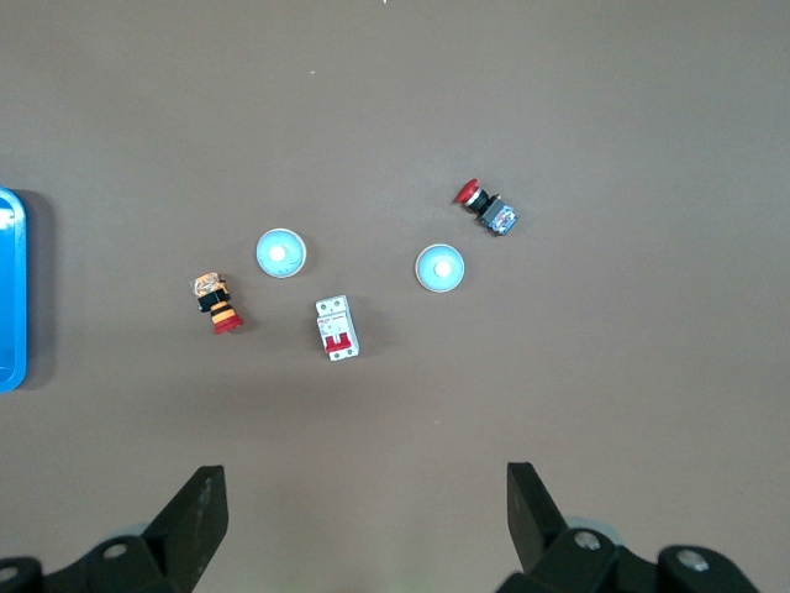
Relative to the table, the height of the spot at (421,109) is 0.0 inches.
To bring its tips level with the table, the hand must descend 19.1 inches.
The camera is 25.2 inches above the table.
